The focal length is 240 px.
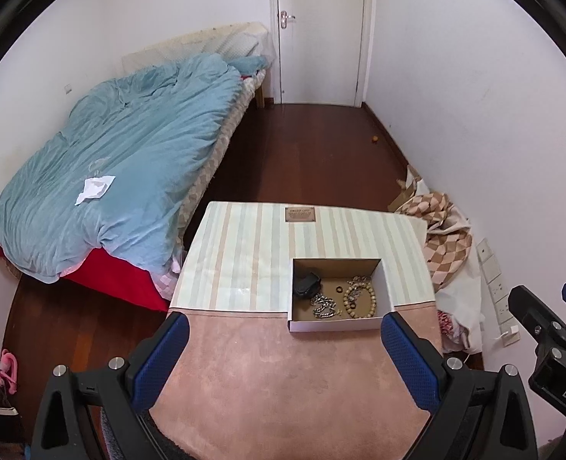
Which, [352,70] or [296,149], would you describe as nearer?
[296,149]

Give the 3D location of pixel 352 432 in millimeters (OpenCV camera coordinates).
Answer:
(119, 339, 275)

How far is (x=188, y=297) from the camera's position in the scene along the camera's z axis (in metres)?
0.449

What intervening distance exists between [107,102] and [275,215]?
1.734m

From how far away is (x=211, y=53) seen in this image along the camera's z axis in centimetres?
137.1

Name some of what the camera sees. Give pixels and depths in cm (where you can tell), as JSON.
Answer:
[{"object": "blue duvet", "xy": [121, 169], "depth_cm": 48.9}, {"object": "shallow white cardboard box", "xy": [336, 325], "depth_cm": 36.5}, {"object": "silver chain", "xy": [323, 306]}, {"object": "wooden bead bracelet", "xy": [359, 299]}, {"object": "striped cloth", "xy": [244, 253], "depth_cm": 51.9}, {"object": "small dark ring", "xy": [338, 289]}]

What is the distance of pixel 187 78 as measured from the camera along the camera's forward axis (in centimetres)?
130.2

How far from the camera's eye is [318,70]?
1944mm

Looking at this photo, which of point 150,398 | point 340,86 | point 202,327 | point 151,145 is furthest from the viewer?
point 340,86

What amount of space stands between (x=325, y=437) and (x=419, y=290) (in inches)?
14.04

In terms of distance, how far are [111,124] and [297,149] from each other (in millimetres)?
1255

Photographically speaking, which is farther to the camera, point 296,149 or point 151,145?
point 296,149

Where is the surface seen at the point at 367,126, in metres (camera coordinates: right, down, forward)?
(0.772, -0.957, 1.915)

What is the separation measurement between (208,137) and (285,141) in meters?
1.060

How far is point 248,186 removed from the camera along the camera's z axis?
1369 mm

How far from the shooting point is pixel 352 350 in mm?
375

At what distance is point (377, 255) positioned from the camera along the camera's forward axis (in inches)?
19.95

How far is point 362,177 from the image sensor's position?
142.0cm
